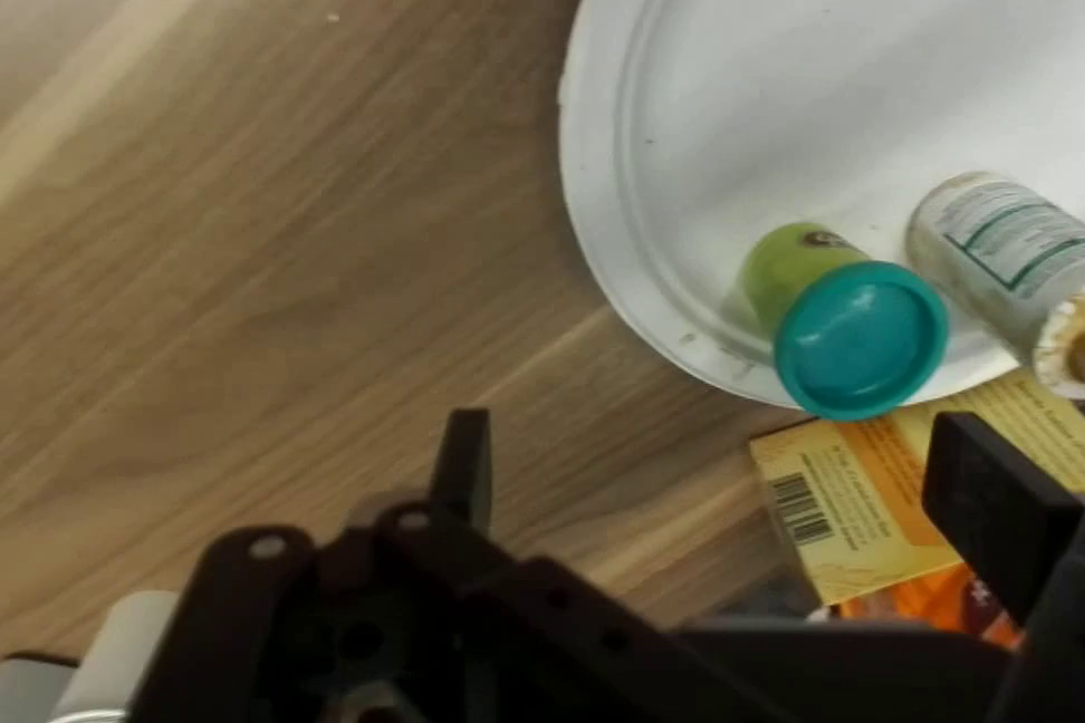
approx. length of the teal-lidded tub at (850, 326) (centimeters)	6.8
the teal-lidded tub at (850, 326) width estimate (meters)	0.047
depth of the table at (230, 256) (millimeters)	263
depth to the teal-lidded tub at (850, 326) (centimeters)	23.6
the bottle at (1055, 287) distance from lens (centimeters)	21.6
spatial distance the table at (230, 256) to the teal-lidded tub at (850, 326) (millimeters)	193
